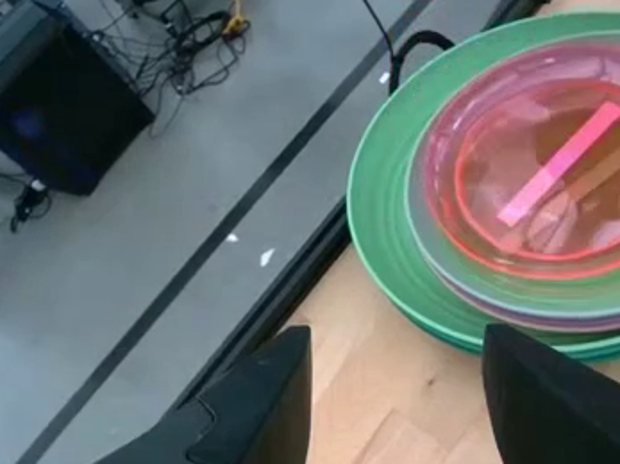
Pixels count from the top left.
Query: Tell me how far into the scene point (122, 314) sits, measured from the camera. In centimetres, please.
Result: That's 187.3 cm.
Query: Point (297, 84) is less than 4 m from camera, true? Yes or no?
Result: yes
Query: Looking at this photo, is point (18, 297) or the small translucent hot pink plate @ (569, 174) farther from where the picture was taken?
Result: It's point (18, 297).
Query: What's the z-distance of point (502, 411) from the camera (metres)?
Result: Somewhere near 0.092 m.
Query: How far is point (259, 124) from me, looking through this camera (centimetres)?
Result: Approximately 211.9 cm.
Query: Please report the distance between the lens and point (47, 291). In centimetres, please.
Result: Approximately 213.9 cm.
